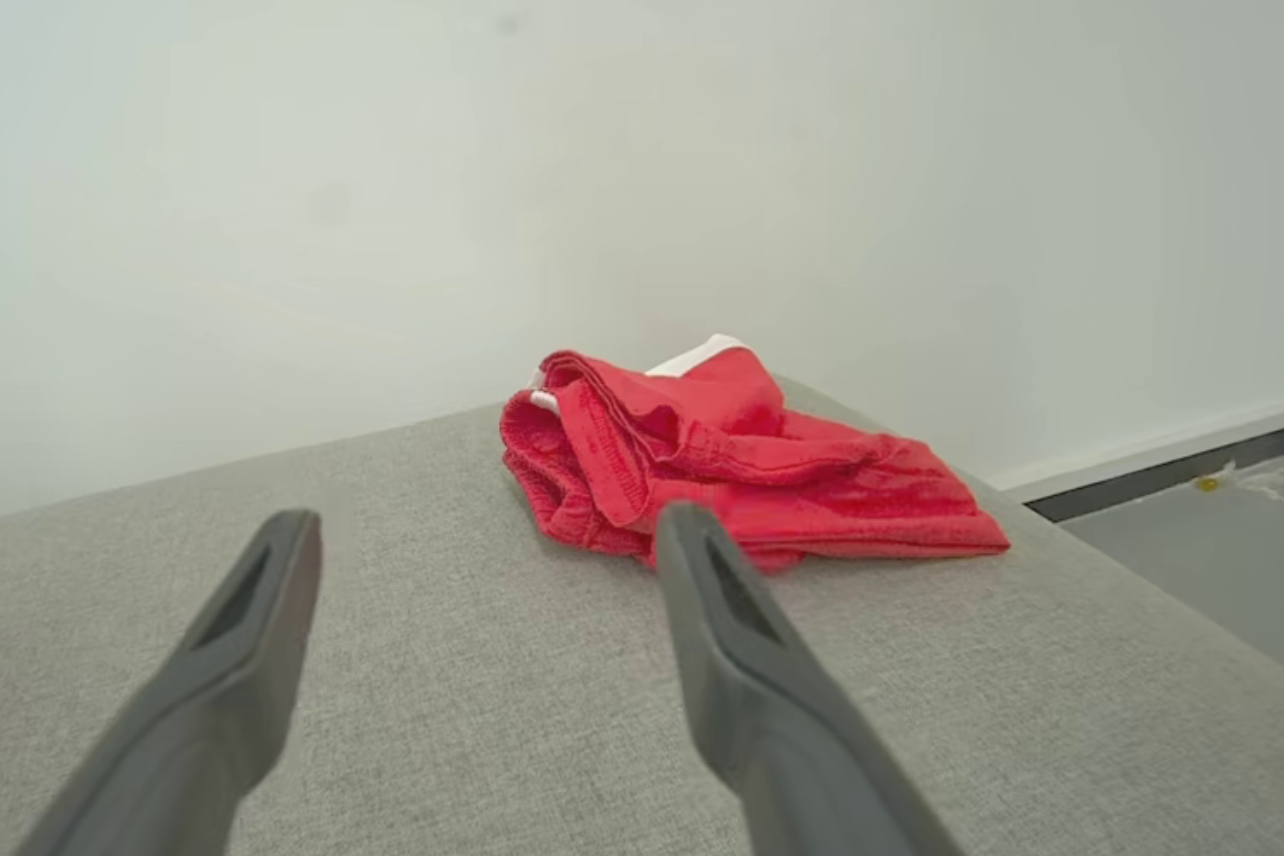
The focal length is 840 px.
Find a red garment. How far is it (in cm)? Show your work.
Pixel: (628, 441)
Endpoints: (510, 471), (915, 441)
Apparent size = sqrt((915 - 510)^2 + (471 - 441)^2) = 406 px
Actual size ≈ 16.6 cm
Distance = focal length * actual size / apparent size = 840 * 16.6 / 406 = 34.3 cm
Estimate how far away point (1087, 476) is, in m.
0.851
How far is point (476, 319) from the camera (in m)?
0.635
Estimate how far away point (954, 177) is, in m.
0.689
